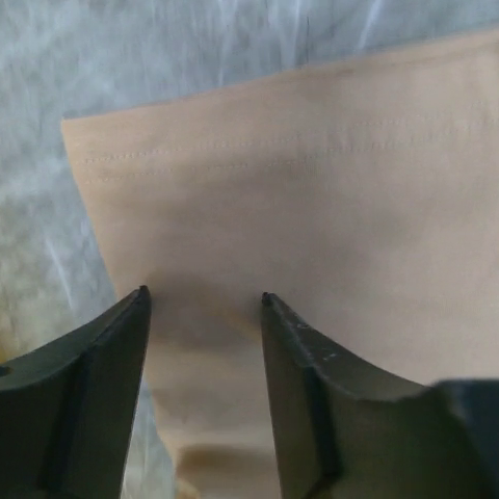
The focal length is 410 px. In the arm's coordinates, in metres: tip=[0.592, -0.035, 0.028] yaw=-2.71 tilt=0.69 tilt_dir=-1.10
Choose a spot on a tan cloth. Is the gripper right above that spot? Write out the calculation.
Tan cloth: pixel (373, 189)
Going straight down, the gripper lands at: (205, 296)
Offset right in the picture: about 0.060 m
Offset up in the picture: about 0.041 m
Picture right, in the arm's axes = (cos(yaw), sin(yaw)) = (cos(-2.71), sin(-2.71)) = (-0.908, -0.418)
Picture up, in the arm's axes = (-sin(yaw), cos(yaw)) = (0.418, -0.908)
Move = offset right * picture right + offset up * picture up = 0.060 * (-0.908, -0.418) + 0.041 * (0.418, -0.908) = (-0.037, -0.062) m
Target = tip + move = (0.592, -0.035) + (-0.037, -0.062) = (0.555, -0.097) m
Length of the move = sqrt((-0.037)^2 + (-0.062)^2) = 0.072 m
Lined up (within 0.02 m)? 0.072 >= 0.02, so no
